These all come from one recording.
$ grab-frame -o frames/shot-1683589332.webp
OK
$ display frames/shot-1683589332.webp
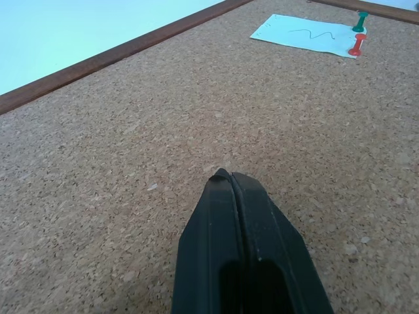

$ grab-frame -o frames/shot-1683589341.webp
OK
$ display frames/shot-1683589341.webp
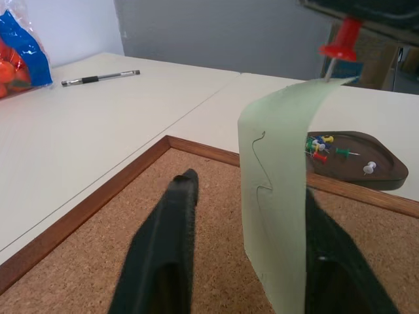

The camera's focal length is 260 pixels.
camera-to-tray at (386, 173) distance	23.5 cm
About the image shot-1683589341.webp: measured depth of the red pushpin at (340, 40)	6.2 cm
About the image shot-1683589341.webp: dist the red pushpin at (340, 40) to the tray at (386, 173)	22.1 cm
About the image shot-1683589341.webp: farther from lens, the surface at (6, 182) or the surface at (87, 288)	the surface at (6, 182)
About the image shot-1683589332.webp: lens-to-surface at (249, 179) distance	9.4 cm
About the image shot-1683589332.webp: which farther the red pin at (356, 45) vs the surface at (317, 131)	the red pin at (356, 45)
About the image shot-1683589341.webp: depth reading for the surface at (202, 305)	14.1 cm
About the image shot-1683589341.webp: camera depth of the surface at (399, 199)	20.0 cm
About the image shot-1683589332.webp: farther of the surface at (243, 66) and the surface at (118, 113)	the surface at (243, 66)
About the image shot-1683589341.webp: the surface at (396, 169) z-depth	23.7 cm
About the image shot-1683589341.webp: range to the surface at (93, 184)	24.3 cm
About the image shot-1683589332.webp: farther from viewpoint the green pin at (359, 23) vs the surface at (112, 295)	the green pin at (359, 23)
